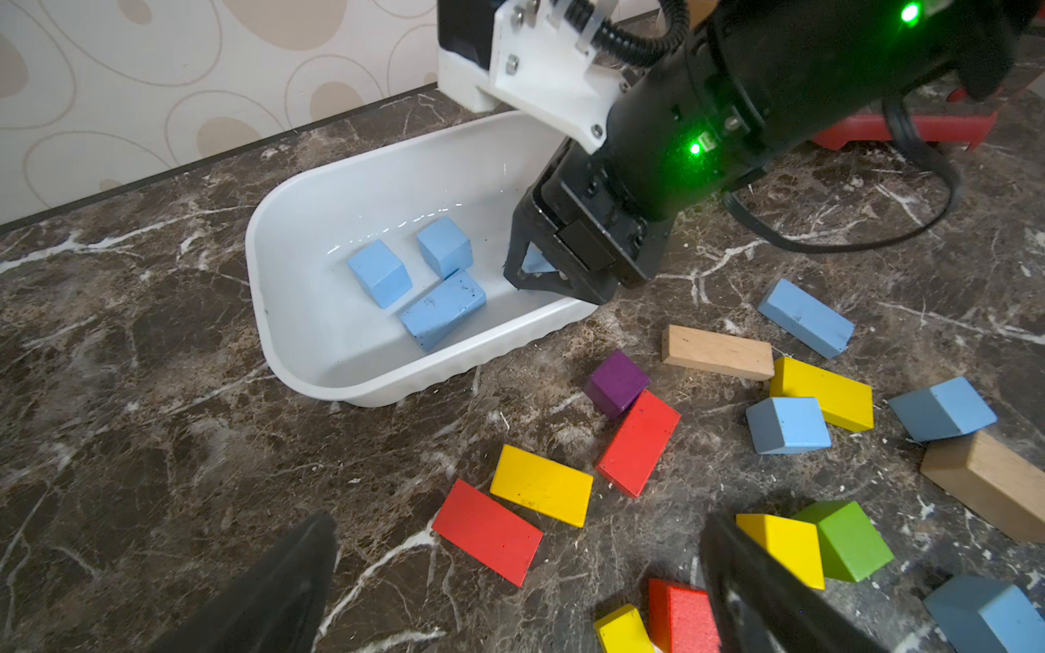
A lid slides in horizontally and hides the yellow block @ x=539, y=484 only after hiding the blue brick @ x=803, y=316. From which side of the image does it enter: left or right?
right
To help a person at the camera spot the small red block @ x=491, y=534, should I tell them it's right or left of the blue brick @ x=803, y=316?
left
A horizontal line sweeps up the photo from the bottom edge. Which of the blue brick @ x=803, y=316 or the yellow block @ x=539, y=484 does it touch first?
the yellow block
